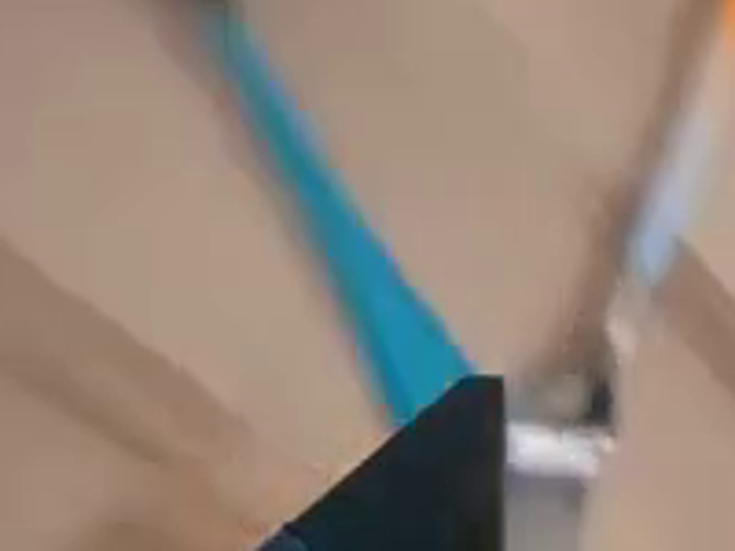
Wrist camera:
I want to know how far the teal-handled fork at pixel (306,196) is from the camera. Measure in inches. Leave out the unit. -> 7.4
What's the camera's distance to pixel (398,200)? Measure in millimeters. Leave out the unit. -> 192
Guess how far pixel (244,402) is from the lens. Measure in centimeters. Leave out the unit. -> 20.2
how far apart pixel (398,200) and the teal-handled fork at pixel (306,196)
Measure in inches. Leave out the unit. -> 0.6
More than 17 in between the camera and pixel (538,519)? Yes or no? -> No.
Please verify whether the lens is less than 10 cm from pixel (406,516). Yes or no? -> Yes.
